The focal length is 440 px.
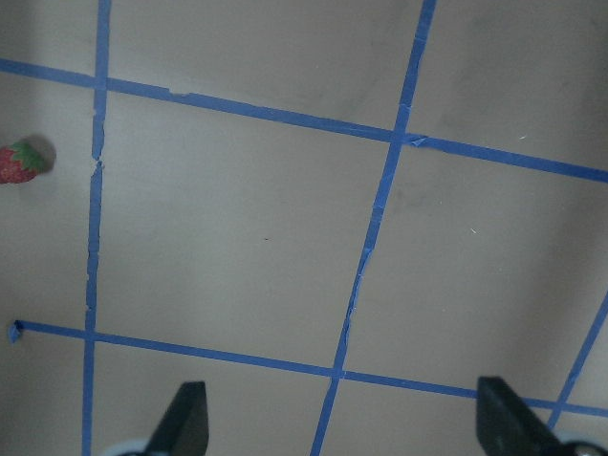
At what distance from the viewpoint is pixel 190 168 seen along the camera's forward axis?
14.75 inches

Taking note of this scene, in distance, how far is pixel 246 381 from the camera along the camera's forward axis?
1.458ft

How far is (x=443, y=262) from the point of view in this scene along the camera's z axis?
40.3 cm

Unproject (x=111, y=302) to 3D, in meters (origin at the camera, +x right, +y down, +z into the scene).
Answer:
(-0.180, 0.070, 0.415)

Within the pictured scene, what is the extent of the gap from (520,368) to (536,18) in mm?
320

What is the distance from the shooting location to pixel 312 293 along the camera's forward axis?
16.25 inches

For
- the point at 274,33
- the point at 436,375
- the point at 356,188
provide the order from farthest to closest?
the point at 436,375 > the point at 356,188 > the point at 274,33

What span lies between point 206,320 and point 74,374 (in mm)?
149

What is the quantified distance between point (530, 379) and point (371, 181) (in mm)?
265

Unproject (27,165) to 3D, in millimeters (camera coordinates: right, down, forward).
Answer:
(-217, -49, 348)

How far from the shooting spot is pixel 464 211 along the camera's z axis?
387 millimetres

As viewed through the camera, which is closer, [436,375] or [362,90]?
[362,90]

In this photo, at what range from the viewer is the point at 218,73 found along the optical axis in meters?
0.350

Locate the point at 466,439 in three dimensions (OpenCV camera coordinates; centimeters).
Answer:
(17.2, 22.5, 46.9)

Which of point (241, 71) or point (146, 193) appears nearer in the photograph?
point (241, 71)

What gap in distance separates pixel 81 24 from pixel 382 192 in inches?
10.70

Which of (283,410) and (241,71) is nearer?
(241,71)

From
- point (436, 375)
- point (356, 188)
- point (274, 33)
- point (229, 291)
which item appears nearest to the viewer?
point (274, 33)

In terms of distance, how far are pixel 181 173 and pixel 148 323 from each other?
151 mm

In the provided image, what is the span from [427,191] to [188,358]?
10.88 inches

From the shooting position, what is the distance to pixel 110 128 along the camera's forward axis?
0.364 metres

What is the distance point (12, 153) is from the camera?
13.51 inches

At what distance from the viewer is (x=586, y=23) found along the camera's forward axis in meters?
0.338
